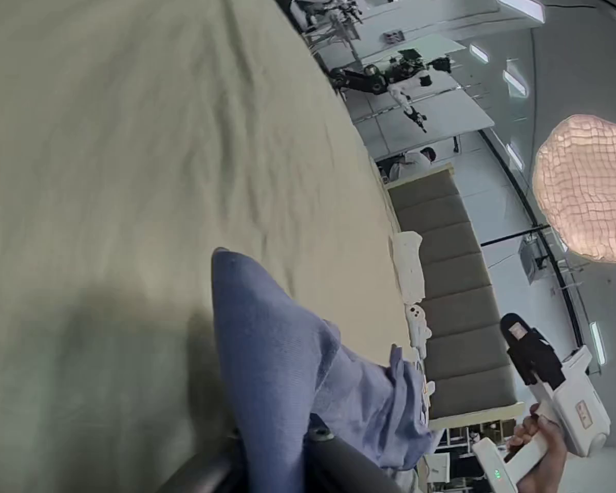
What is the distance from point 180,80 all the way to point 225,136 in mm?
49

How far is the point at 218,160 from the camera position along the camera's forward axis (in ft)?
0.553

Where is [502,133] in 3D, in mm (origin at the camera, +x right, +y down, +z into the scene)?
(5689, -3482, 7024)

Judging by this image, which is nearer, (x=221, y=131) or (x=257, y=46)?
(x=221, y=131)

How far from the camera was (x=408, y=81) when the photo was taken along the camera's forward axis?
2392 millimetres

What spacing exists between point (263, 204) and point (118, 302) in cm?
13.6

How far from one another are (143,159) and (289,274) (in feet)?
0.425

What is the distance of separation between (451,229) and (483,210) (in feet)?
22.343

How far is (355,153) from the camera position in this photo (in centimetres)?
82.1

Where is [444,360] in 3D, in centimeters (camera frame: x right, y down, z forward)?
(54.6, 42.8, 100.5)

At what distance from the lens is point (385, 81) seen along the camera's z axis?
2.540m

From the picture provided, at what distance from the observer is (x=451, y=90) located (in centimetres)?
314.7

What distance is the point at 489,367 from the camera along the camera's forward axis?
919 mm

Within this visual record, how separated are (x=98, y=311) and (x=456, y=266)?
50.80 inches

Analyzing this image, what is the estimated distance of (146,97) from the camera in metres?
0.122

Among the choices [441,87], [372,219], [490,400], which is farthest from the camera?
[441,87]

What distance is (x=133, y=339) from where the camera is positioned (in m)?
0.084

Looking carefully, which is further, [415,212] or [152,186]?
[415,212]

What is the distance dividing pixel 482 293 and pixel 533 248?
617.3 centimetres

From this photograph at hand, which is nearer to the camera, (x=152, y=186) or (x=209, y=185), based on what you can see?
(x=152, y=186)

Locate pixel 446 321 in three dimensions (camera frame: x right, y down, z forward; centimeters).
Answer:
(56.8, 28.5, 107.3)

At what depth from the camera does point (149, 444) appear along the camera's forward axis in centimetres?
7.3

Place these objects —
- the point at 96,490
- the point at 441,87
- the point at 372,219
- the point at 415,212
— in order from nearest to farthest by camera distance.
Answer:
1. the point at 96,490
2. the point at 372,219
3. the point at 415,212
4. the point at 441,87
